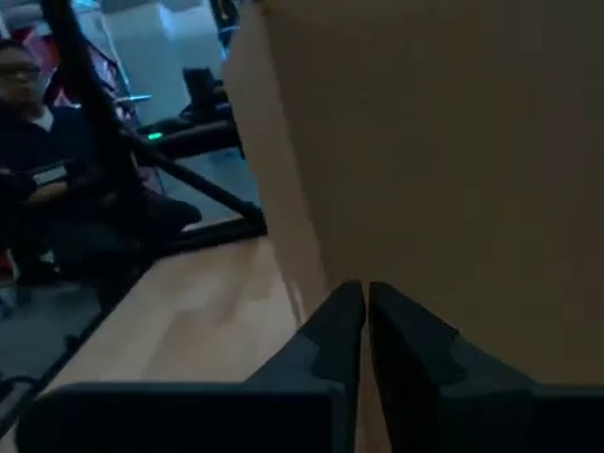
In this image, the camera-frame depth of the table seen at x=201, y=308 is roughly 54.9 cm.
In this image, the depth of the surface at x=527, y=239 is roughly 14.0 cm.
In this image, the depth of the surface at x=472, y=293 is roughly 14.3 cm.
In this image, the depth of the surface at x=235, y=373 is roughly 39.6 cm.
